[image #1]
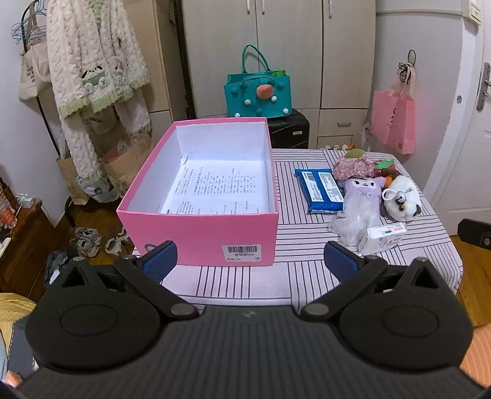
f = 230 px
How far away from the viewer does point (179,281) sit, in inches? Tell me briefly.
About 11.8 in from the camera.
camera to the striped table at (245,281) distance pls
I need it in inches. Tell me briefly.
Close to 11.8 in.
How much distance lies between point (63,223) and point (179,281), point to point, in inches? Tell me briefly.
Estimated: 57.7 in.
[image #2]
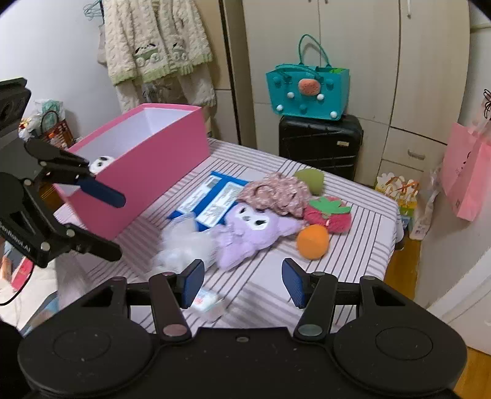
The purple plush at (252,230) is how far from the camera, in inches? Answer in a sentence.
Its depth is about 10.8 in.
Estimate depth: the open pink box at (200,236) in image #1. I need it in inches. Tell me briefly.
Close to 10.8 in.
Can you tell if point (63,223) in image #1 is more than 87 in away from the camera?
No
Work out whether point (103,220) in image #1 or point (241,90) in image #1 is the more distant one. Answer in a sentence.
My answer is point (103,220) in image #1.
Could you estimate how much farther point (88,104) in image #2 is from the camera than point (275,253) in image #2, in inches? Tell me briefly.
Estimated 34.8 in.
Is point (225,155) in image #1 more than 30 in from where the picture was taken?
No
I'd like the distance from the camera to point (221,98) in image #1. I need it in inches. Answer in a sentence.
I'd estimate 44.7 in.
